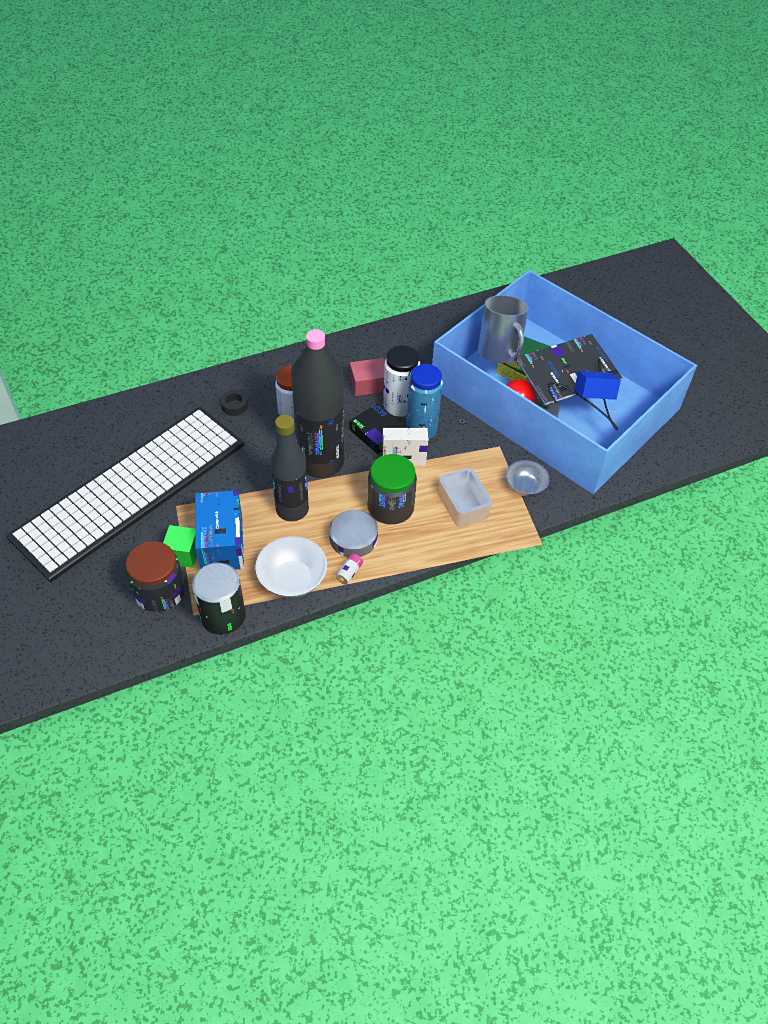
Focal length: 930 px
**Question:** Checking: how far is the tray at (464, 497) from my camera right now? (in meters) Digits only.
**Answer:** 1.71

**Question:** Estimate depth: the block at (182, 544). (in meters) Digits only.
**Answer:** 1.58

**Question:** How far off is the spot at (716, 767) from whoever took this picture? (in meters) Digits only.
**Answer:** 2.23

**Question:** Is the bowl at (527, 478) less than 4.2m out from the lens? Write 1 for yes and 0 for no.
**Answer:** 1

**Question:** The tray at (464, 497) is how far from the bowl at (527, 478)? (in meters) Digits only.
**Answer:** 0.13

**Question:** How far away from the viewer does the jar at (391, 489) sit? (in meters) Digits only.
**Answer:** 1.59

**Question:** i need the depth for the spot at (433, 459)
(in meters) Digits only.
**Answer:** 1.77

